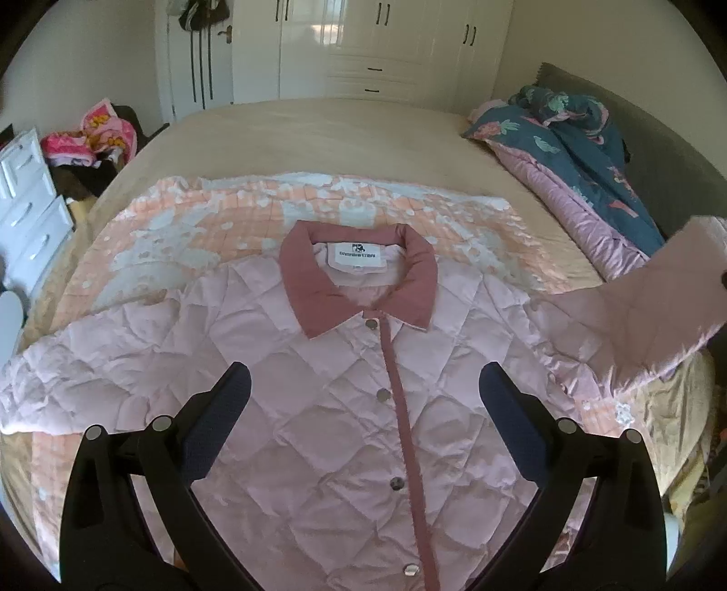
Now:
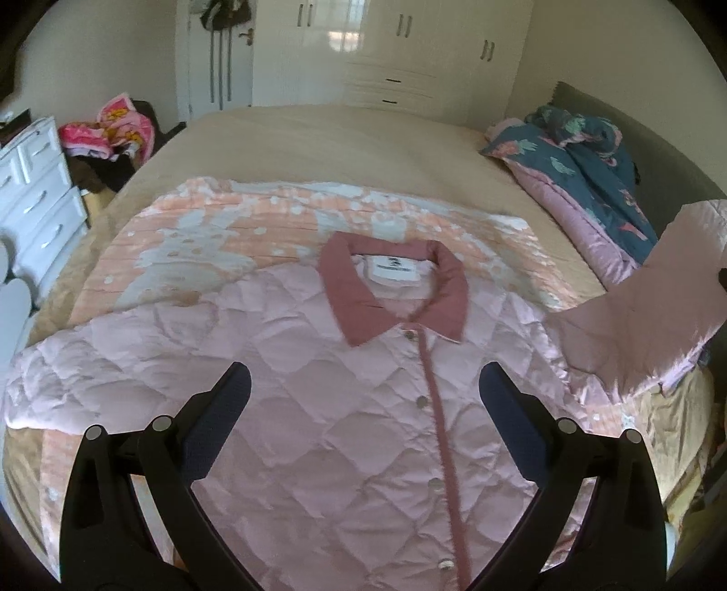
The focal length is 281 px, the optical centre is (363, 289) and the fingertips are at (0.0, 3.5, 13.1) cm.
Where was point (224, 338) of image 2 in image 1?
[184, 335]
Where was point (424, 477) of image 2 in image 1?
[384, 476]
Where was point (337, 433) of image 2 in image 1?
[291, 429]
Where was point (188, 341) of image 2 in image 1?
[152, 339]
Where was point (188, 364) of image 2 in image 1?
[152, 361]
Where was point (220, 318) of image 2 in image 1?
[181, 315]
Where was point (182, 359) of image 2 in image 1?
[146, 357]
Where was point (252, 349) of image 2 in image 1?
[211, 344]
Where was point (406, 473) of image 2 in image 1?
[364, 472]
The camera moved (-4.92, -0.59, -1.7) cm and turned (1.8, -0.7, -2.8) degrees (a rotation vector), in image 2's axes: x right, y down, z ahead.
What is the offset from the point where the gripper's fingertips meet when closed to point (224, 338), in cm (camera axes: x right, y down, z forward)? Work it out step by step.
Same point in image 1: (184, 335)
Lens distortion: too large to triangulate
Depth by eye: about 30.7 cm
Right of the camera: about -16.9 cm
Down from the camera: about 6.0 cm
Offset = (right, down, depth) - fingertips = (-16.9, 6.0, 30.7) - (0.0, 3.5, 13.1) = (-16.9, 2.5, 17.6) cm
Between the fingers? no
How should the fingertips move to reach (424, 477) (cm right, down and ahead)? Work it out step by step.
Same point in image 1: (384, 476)
Lens distortion: too large to triangulate
Depth by eye: about 24.2 cm
Right of the camera: about 6.5 cm
Down from the camera: about 19.8 cm
Offset = (right, down, depth) - fingertips = (6.5, 19.8, 24.2) - (0.0, 3.5, 13.1) = (6.5, 16.3, 11.1) cm
Between the fingers? no
